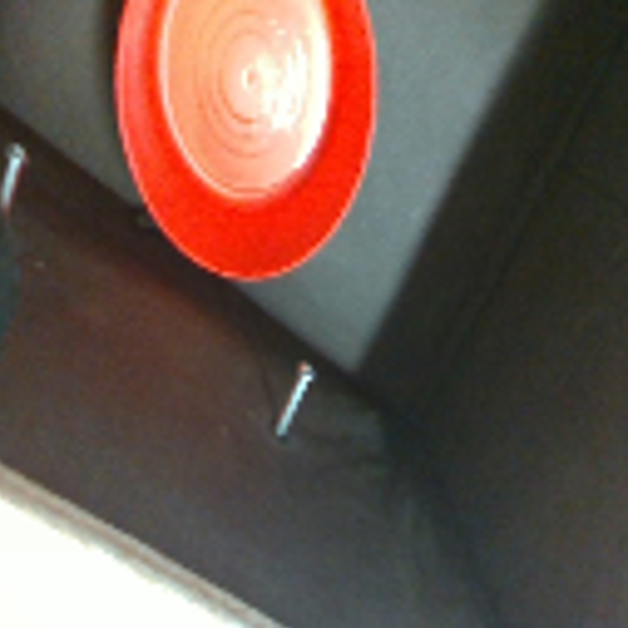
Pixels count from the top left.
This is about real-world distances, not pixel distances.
point (x=561, y=373) to point (x=536, y=304) dist: 4.1cm.
range to point (x=605, y=561): 24.9cm.
point (x=581, y=467) distance from point (x=96, y=417): 20.6cm.
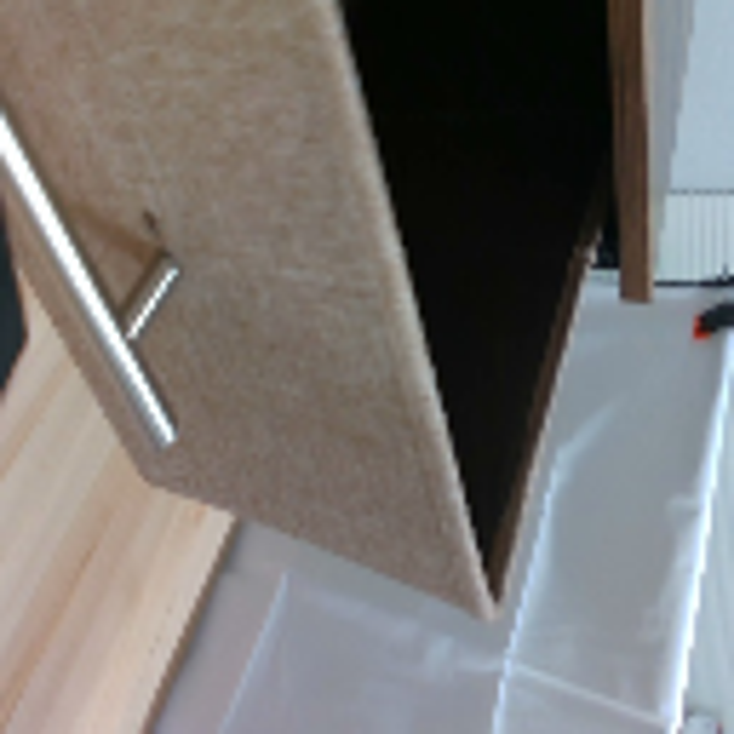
point (x=627, y=536) to point (x=215, y=106) dist: 58.7cm.
range to point (x=627, y=536): 67.3cm.
point (x=174, y=100) distance from point (x=37, y=467): 45.6cm.
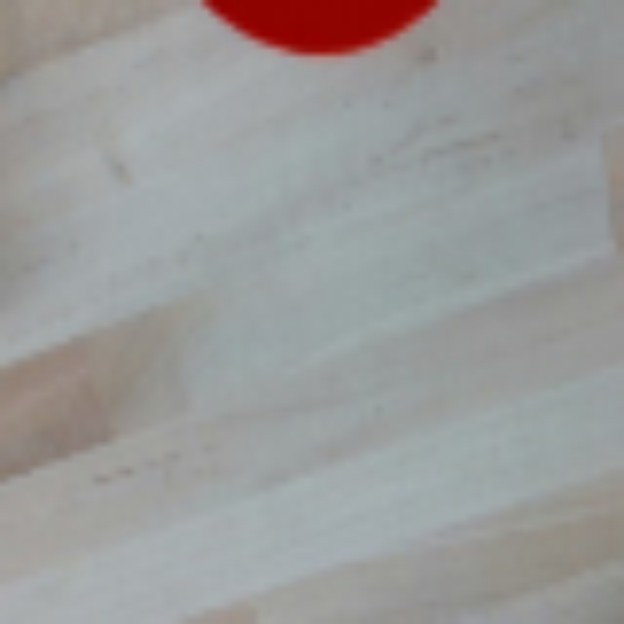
point (x=222, y=331) to point (x=440, y=206) dist: 8.0cm.
range to point (x=401, y=393): 32.8cm.
point (x=136, y=81) distance from point (x=620, y=339): 16.7cm.
